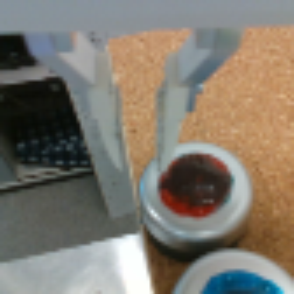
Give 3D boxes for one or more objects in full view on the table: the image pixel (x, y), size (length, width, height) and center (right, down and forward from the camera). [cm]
- silver round tin: [183, 232]; [6.6, 6.1, 4.0]; [3.0, 3.6, 22.8] cm

